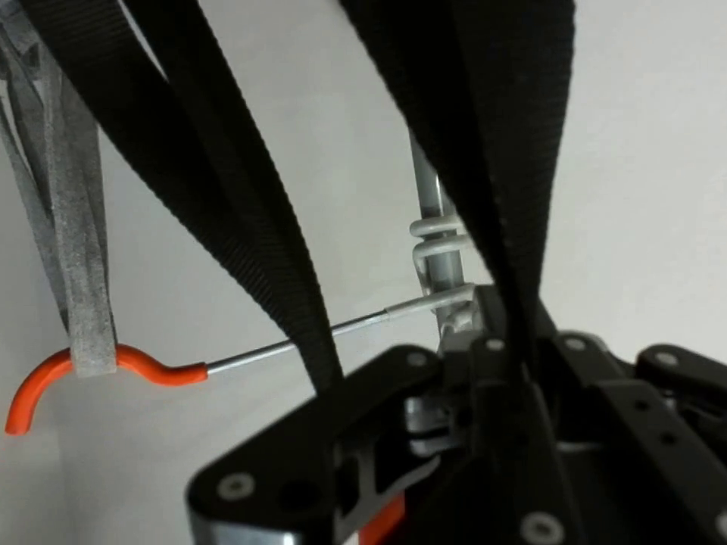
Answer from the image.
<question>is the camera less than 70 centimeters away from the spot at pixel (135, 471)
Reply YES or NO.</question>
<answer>NO</answer>
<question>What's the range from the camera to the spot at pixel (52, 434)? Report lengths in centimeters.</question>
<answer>145.1 centimeters</answer>
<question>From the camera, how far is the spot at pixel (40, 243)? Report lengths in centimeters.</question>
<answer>41.4 centimeters</answer>
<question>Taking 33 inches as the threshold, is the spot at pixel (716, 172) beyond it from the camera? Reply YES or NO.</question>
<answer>NO</answer>
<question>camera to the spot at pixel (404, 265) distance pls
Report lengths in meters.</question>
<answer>0.672 meters</answer>
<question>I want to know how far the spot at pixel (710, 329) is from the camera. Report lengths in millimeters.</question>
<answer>460 millimeters</answer>
